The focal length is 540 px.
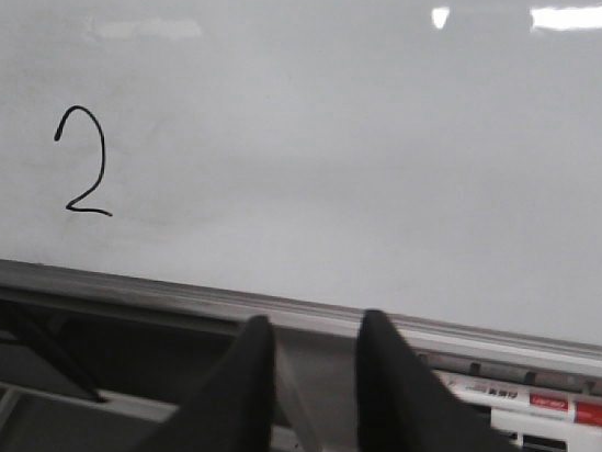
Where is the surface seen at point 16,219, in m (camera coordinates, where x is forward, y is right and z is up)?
(0.389, -0.200, 0.005)

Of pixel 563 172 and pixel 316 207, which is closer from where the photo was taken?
pixel 563 172

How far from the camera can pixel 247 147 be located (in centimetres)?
31.3

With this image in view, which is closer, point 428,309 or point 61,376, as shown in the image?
point 428,309

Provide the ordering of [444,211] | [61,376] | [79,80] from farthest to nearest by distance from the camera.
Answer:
[61,376], [79,80], [444,211]

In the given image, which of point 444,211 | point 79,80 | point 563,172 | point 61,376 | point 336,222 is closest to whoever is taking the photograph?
point 563,172

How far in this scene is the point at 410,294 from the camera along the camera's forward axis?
31.5 centimetres

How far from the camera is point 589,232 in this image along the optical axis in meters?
0.271

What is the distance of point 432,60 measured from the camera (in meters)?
0.263

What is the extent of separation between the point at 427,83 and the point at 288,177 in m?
0.094

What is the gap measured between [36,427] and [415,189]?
1.252 meters

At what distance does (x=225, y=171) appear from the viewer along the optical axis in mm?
324

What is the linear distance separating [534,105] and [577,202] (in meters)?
0.054

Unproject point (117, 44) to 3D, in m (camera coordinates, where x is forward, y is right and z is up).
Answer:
(0.316, -0.107, 0.106)

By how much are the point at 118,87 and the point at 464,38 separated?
0.202m

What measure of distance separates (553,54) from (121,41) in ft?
0.768

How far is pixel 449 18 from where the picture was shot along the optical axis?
25.3cm

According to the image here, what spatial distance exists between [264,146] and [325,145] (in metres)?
0.036

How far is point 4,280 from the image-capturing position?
40.4 cm

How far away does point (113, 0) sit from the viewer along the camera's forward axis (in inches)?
12.08

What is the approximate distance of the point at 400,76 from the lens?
27.1 centimetres

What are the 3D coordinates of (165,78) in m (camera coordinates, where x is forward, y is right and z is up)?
(0.314, -0.079, 0.086)

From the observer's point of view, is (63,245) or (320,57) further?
(63,245)
